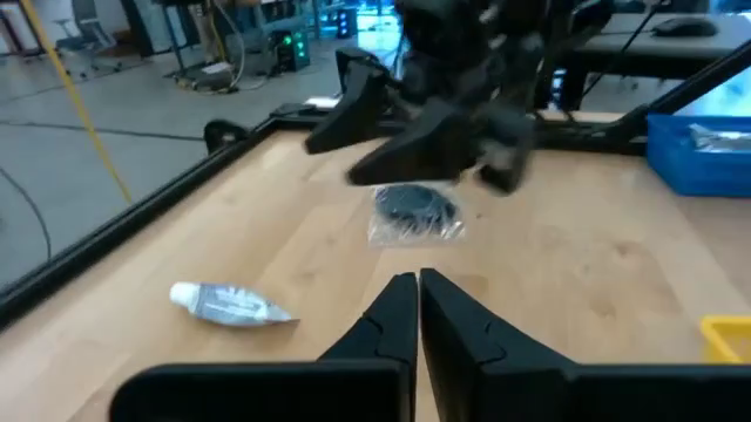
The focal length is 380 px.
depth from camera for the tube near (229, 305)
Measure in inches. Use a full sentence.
The camera is separated from the tube near (229, 305) by 10.8in.

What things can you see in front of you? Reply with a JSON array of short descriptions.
["squeezable tube with a white cap", "clear plastic bag with a dark item inside", "blue bin", "yellow container", "black robot gripper", "wooden tabletop", "office chair"]

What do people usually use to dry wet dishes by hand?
A dish towel

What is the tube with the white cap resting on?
The wooden tabletop

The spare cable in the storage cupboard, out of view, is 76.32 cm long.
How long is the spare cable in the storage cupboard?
76.32 cm

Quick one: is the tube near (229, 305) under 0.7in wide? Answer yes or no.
No.

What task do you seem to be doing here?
You seem to be picking up items from a wooden table, perhaps to sort them into bins.

